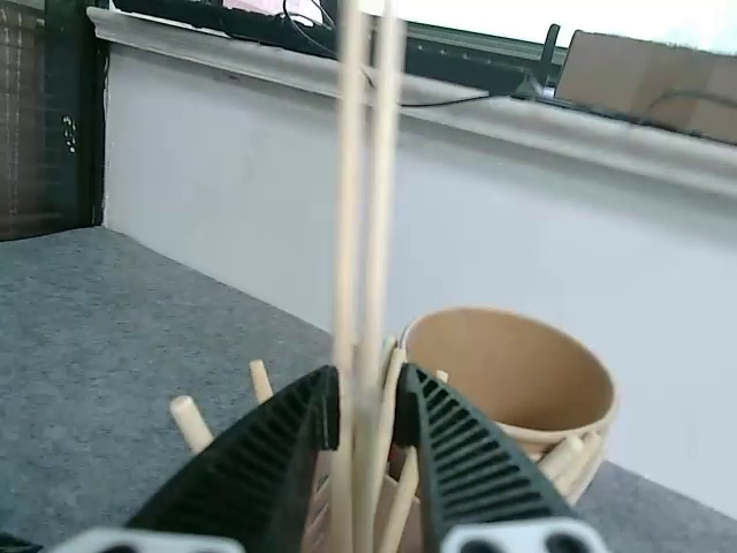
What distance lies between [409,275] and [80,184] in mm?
466

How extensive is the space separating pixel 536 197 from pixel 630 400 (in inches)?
7.60

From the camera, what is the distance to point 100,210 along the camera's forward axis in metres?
0.71

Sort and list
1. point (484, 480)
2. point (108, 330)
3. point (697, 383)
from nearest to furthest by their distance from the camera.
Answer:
point (484, 480) → point (697, 383) → point (108, 330)

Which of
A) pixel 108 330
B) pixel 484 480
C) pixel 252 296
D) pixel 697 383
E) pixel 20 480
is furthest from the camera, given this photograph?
pixel 252 296

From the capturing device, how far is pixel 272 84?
53.5cm

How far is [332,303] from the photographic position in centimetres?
57.8

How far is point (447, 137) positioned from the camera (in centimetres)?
46.2

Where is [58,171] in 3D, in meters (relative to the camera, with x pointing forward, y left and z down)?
(0.662, 0.408, -0.135)

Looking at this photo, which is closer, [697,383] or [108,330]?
[697,383]

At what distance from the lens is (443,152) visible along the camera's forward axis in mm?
470

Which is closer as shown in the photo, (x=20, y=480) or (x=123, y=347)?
(x=20, y=480)

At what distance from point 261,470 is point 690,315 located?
16.33 inches

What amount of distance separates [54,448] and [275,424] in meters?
0.34

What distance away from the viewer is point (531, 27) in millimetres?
777

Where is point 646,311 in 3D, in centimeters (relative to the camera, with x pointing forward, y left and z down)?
(42.5, -21.8, 2.8)

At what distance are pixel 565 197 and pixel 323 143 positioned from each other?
24.5 centimetres

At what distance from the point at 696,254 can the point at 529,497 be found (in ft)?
1.25

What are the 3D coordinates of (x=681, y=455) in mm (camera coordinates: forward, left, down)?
(437, -253, 149)

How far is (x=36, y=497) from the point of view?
320 mm

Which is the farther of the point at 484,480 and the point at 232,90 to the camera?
the point at 232,90

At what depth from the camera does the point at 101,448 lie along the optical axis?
370 mm

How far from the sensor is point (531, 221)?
450mm
